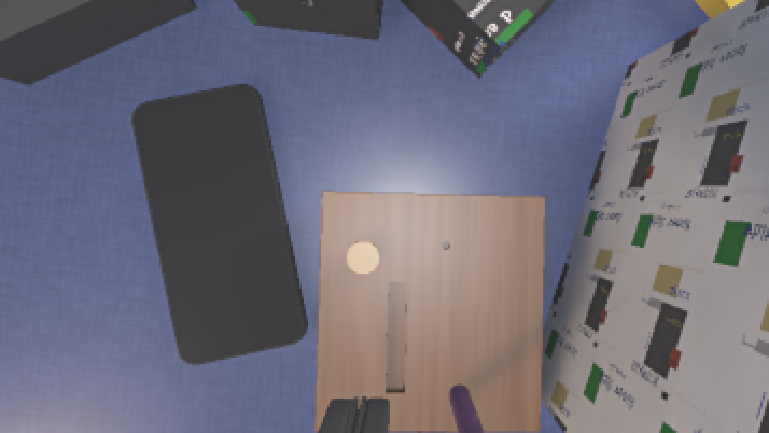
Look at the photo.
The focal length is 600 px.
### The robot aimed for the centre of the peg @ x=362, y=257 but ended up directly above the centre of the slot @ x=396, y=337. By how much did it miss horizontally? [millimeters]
43

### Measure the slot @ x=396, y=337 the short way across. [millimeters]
9

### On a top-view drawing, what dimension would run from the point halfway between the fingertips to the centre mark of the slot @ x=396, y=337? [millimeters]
17

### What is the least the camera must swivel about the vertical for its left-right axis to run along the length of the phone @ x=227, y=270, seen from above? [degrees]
78

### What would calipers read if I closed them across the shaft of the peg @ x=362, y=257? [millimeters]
15

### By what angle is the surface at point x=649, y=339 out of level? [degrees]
90

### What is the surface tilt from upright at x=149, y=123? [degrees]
90

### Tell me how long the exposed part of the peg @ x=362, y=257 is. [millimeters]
6

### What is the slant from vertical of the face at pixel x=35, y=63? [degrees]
0

